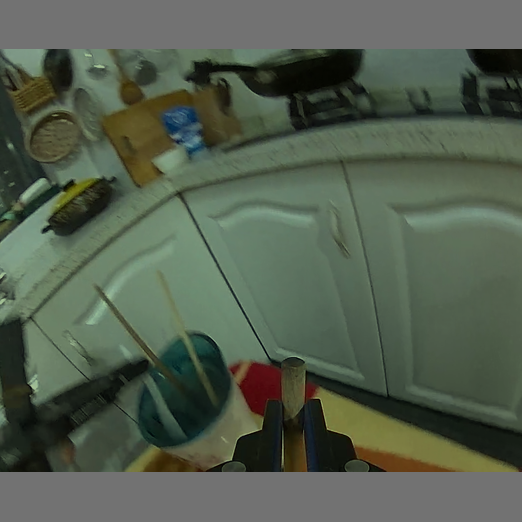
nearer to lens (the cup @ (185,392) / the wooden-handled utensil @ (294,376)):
wooden-handled utensil
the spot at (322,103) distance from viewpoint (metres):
0.69
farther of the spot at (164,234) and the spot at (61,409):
spot at (164,234)
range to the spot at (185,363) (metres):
0.34
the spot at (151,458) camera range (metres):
0.36
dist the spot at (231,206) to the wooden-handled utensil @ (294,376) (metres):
0.61
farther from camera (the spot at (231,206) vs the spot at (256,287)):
spot at (256,287)
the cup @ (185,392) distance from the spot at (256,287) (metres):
0.52
